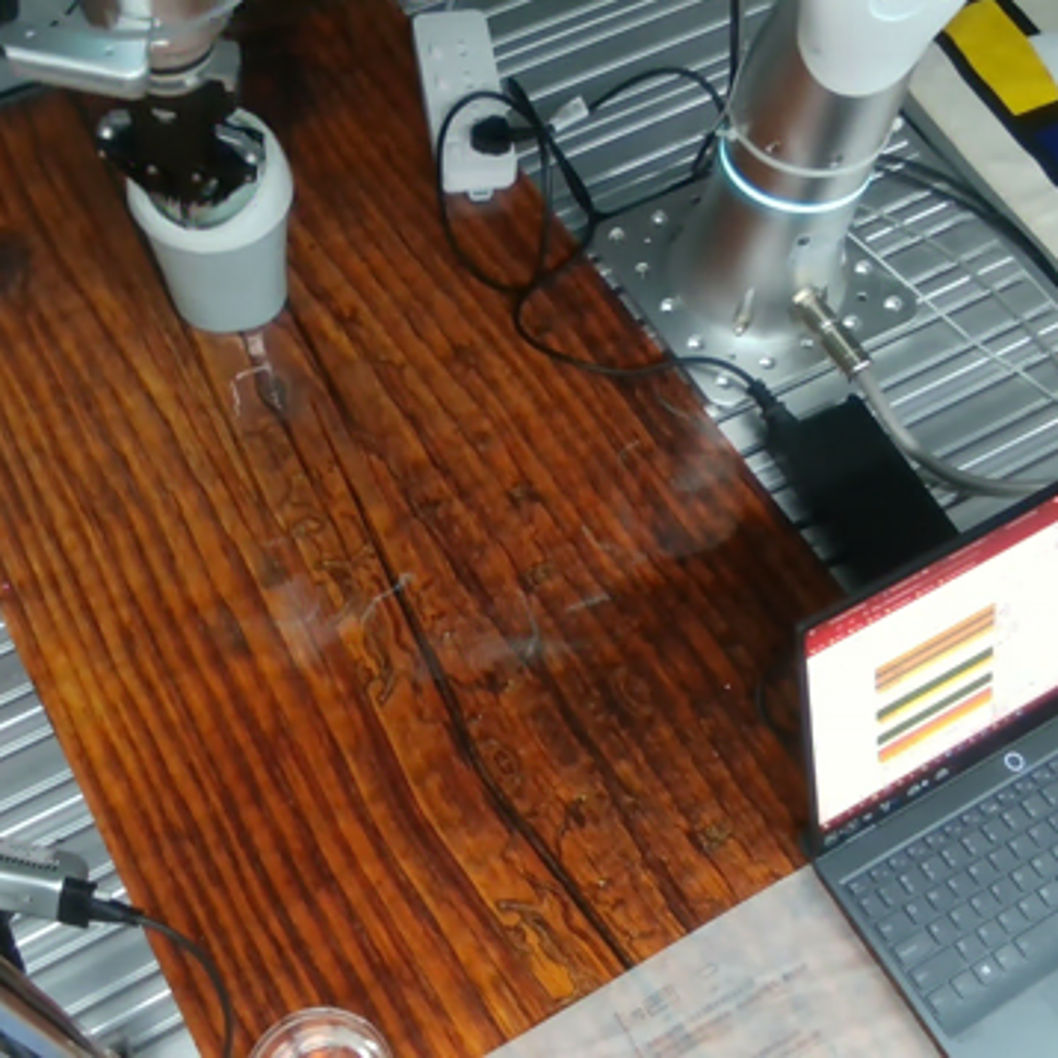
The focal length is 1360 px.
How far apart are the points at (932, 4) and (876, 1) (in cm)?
4.1
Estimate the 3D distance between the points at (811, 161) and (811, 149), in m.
0.01
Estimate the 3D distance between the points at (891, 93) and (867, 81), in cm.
3.3
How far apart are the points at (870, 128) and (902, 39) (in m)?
0.09
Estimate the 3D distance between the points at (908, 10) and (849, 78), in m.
0.07
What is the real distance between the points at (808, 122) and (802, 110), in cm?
1.1
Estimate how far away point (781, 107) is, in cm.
100.5
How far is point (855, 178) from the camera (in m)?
1.07
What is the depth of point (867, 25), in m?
0.91
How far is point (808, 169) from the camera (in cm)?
104.2
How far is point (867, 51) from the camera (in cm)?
93.5
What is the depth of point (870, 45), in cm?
93.0
